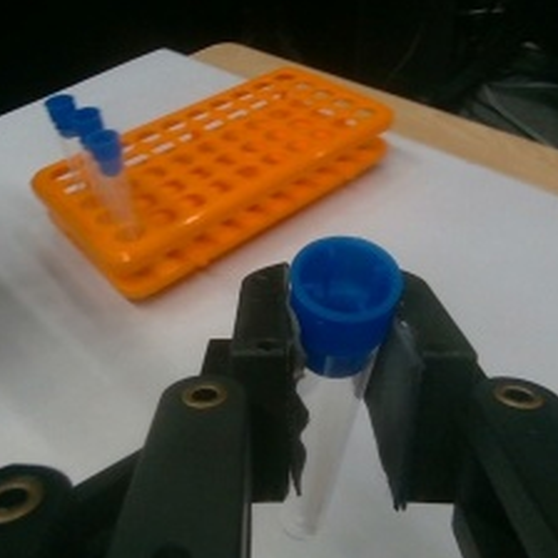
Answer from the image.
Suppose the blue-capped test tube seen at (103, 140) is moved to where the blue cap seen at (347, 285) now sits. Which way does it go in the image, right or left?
right
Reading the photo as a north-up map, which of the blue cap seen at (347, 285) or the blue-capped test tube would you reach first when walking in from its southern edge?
the blue cap
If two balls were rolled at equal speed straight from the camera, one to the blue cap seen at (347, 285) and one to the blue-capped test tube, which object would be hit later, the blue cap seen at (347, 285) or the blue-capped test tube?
the blue-capped test tube
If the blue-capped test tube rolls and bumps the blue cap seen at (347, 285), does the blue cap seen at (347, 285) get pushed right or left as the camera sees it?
right
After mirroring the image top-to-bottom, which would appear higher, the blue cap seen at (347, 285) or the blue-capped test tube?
the blue cap
